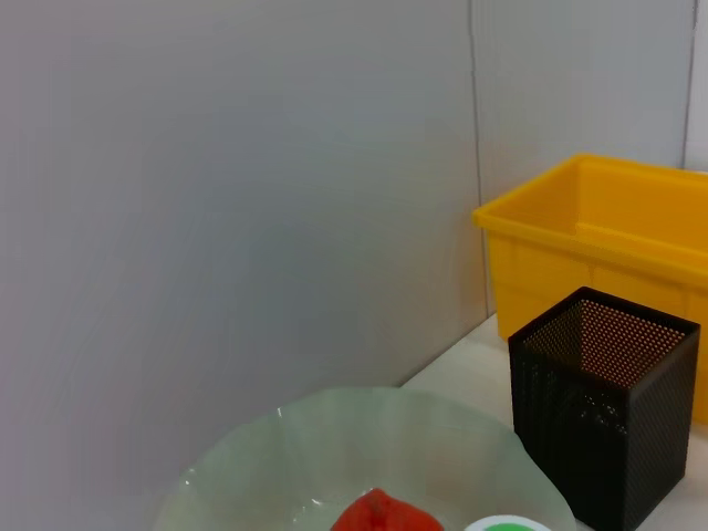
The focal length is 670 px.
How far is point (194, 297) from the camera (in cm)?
37.2
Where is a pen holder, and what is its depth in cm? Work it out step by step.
Position in the image: (603, 410)
Endpoints: (513, 401), (690, 419)
Size in the image = √((690 - 513)² + (419 - 401)²) = 178 px
True size ≈ 9.7 cm
Distance = focal length · true size / size in the image = 670 · 9.7 / 178 = 36.5 cm
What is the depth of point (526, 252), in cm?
48.4
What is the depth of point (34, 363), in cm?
31.9
